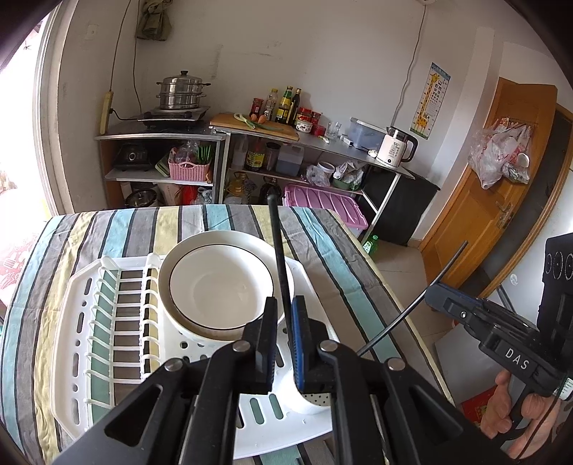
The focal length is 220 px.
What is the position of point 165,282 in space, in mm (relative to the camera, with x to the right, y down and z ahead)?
(-125, 39, 210)

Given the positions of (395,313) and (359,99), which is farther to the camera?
(359,99)

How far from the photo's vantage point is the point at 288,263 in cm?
36.4

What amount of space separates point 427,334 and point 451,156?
4.754ft

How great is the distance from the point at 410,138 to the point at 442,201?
93.7 centimetres

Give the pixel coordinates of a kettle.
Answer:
[395, 150]

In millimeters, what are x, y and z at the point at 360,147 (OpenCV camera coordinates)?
(493, -633, 1250)

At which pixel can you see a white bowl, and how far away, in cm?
(218, 282), 25.7 cm

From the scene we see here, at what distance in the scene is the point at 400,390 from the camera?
5.1 centimetres

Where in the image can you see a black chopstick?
[277, 243]

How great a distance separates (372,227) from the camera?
141.4 centimetres

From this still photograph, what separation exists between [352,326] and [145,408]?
0.32 metres

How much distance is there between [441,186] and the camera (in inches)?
59.16

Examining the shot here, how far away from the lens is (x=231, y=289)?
10.07 inches

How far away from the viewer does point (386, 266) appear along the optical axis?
1.60m

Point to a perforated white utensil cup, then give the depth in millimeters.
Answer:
[303, 403], 169 millimeters

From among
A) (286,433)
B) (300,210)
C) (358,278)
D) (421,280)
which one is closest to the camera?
(286,433)

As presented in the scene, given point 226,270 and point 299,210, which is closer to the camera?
point 226,270

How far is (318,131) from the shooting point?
124.7 centimetres

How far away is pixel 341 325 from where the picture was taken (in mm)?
313

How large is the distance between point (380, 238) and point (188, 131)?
1.68 metres

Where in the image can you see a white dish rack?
(107,339)
